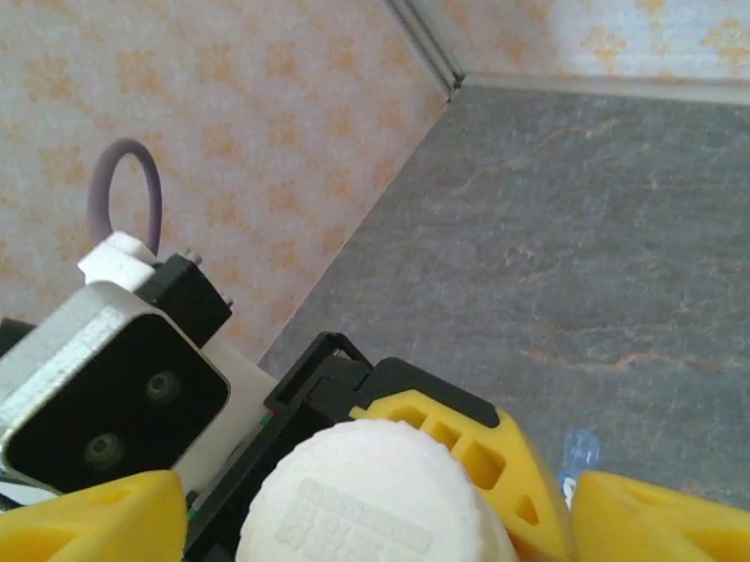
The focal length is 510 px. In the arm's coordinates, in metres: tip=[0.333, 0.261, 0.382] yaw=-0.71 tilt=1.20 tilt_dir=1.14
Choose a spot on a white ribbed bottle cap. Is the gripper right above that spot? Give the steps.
White ribbed bottle cap: at (367, 526)
Spot straight below the gripper: (379, 495)
Gap right in the image: about 0.007 m, after correcting for the viewing angle (in raw pixels, the point is left of the landing spot)
Gap up in the image: about -0.008 m
Image right, in the arm's axes = (cos(yaw), sin(yaw)) = (cos(-0.71), sin(-0.71)) = (0.758, -0.652)
Image up, in the arm's axes = (-sin(yaw), cos(yaw)) = (0.652, 0.758)
Move = gap right * image right + gap up * image up = 0.007 * (0.758, -0.652) + (-0.008) * (0.652, 0.758) = (0.000, -0.011) m
Goal = tip + move = (0.333, 0.261) + (0.000, -0.011) = (0.333, 0.250) m
Length of the move = sqrt(0.000^2 + (-0.011)^2) = 0.011 m
Lined up (within 0.02 m)? 0.011 < 0.02, so yes
